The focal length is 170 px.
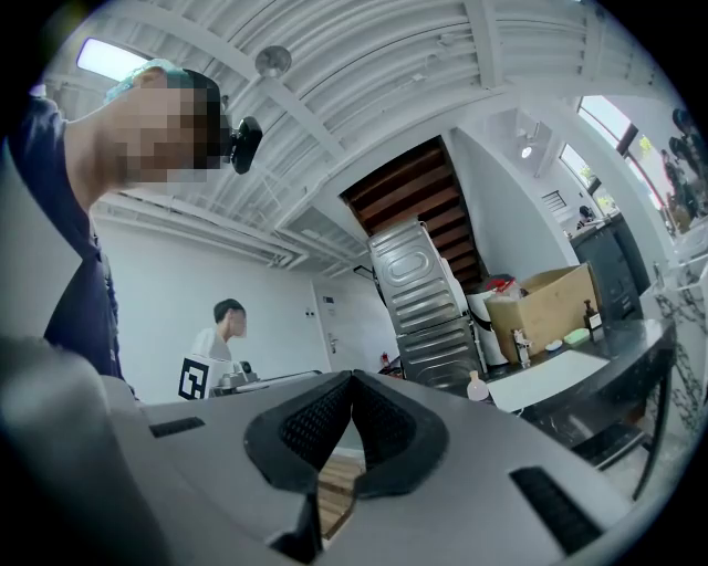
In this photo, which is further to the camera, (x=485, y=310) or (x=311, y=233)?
(x=311, y=233)

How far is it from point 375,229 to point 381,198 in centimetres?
39.6

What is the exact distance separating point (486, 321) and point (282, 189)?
2470mm

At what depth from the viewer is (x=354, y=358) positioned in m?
2.94

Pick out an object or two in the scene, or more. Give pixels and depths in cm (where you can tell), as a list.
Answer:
- basin (541, 380)
- bottle (478, 387): 47.1 cm

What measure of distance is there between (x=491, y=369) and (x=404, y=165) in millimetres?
2257

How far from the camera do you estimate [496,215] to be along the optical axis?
1305 mm

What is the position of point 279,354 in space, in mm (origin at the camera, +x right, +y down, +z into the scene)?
(-910, 824, 1792)

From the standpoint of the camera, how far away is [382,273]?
1.27 m

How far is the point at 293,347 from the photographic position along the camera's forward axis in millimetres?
2004

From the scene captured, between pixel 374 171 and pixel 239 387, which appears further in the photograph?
pixel 374 171

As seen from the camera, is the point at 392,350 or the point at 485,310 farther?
the point at 392,350

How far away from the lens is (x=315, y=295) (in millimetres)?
2797

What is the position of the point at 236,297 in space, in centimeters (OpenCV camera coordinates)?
(-133.6, 14.7, 162.4)

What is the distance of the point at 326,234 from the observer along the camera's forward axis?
251.2 centimetres

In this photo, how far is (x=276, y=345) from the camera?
71.34 inches

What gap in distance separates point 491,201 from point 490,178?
0.27 m

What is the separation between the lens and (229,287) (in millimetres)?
1596
